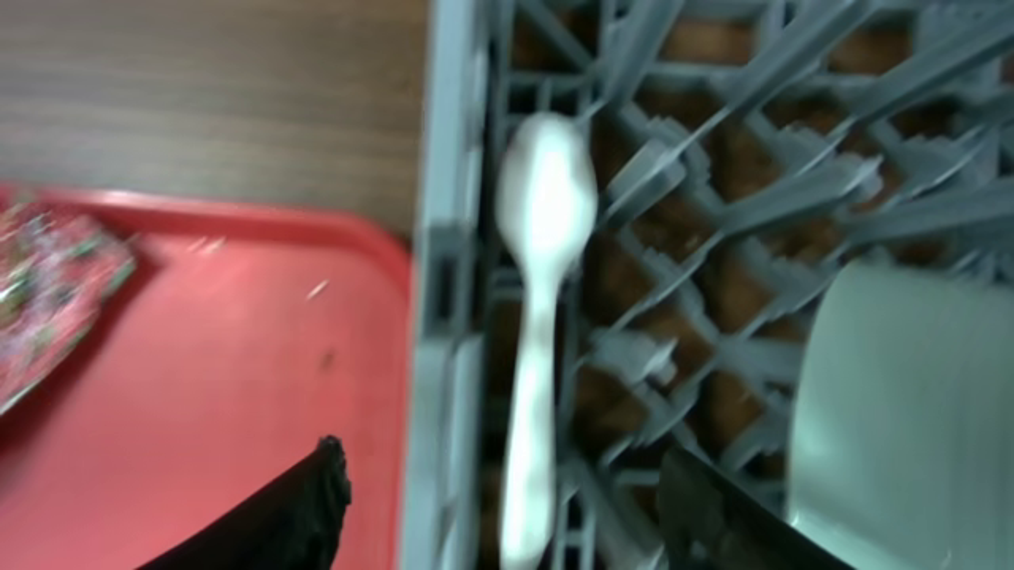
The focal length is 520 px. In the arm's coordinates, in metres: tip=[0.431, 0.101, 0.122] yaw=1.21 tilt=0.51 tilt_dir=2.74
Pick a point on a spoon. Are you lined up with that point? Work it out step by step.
Spoon: at (544, 212)
Going straight down, the gripper lands at: (496, 391)
Offset right in the image ≈ 0.012 m
Offset up in the image ≈ 0.058 m
Image right, in the arm's axes = (cos(yaw), sin(yaw)) = (cos(1.21), sin(1.21)) = (0.353, 0.936)
Image up, in the arm's axes = (-sin(yaw), cos(yaw)) = (-0.936, 0.353)
Move = offset right × image right + offset up × image up = 0.012 × (0.353, 0.936) + 0.058 × (-0.936, 0.353) = (-0.050, 0.032) m
Target = tip + move = (0.431, 0.101) + (-0.050, 0.032) = (0.381, 0.133) m
Distance to move = √((-0.050)² + 0.032²) = 0.059 m
Lined up (within 0.02 m)? 0.059 ≥ 0.02, so no
